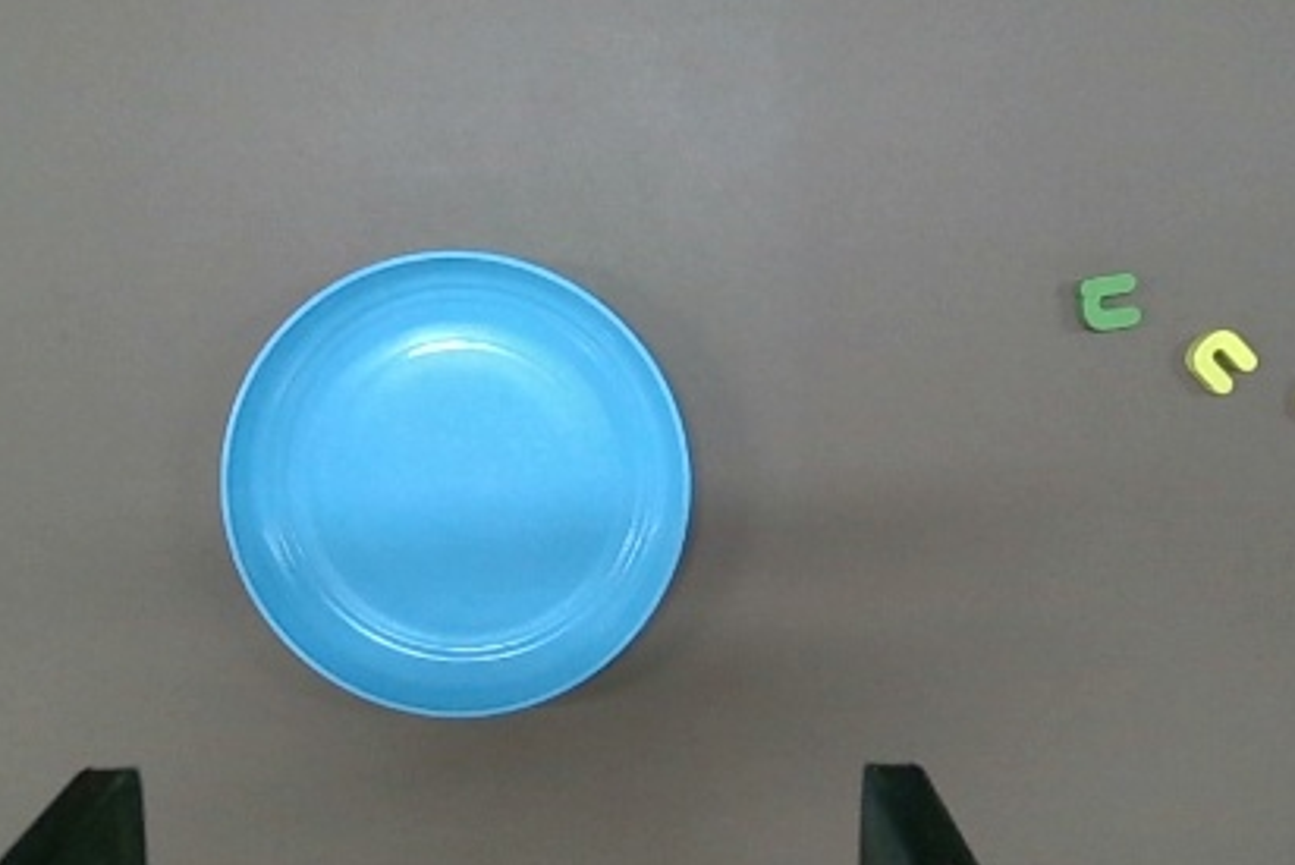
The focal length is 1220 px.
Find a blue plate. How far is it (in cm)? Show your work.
Position in the image: (457, 460)
Edges: (224, 484), (689, 484)
Span in the image = 689 - 224 = 465 px
Actual span ≈ 19.7 cm
Distance = focal length * actual span / span in the image = 1220 * 19.7 / 465 = 51.7 cm
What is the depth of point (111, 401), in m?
0.538
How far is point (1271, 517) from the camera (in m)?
0.533
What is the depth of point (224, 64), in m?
0.531
